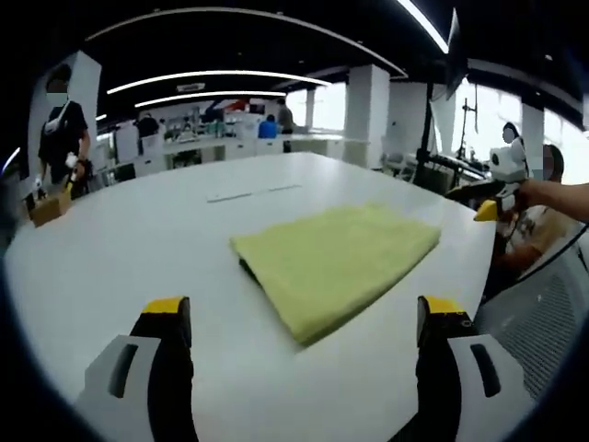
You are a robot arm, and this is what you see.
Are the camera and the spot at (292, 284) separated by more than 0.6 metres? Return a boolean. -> false
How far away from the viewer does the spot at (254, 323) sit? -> 0.189 metres
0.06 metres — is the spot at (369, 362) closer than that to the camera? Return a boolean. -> false
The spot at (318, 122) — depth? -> 5.363 metres
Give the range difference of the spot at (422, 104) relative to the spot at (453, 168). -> 2.603 metres
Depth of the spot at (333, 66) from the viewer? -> 3.679 metres
